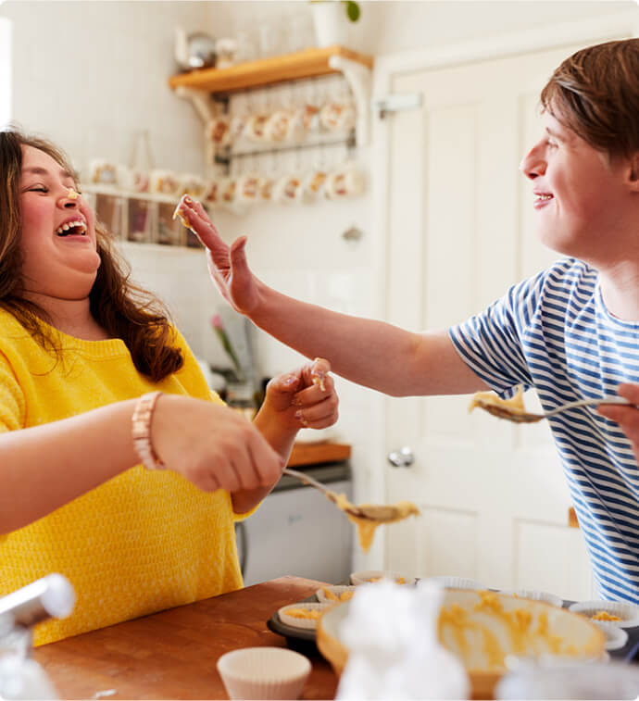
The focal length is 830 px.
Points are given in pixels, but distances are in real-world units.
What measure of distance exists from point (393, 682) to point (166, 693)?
1.24ft

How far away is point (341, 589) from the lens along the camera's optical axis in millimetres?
1178

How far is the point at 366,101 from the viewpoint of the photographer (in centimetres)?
323

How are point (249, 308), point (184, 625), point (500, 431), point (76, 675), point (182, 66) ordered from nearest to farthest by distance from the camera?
point (76, 675)
point (184, 625)
point (249, 308)
point (500, 431)
point (182, 66)

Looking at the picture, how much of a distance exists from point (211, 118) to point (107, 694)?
317 cm

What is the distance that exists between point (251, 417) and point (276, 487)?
0.30m

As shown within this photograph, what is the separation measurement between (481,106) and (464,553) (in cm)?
161

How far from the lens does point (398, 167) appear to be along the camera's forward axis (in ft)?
10.4

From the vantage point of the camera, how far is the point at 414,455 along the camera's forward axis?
124 inches

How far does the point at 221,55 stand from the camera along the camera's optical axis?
3.52 meters

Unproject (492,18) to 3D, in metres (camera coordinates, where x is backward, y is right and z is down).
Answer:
(-2.96, 0.61, -1.18)

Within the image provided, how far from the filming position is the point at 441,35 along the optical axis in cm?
308

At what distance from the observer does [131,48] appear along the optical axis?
134 inches

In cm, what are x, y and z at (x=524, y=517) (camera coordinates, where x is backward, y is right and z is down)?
(-287, 71, 57)

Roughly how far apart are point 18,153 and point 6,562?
27.1 inches

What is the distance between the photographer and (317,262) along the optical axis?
3455mm

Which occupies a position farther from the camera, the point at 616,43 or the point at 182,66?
the point at 182,66

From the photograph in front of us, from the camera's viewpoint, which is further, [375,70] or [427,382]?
[375,70]

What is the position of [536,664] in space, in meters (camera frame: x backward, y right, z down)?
(-0.72, 0.19, 0.27)

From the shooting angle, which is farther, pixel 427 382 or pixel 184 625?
pixel 427 382

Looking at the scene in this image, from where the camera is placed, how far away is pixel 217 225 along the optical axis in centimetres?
374

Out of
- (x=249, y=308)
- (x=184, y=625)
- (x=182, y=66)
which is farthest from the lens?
(x=182, y=66)

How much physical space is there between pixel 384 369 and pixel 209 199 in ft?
7.46
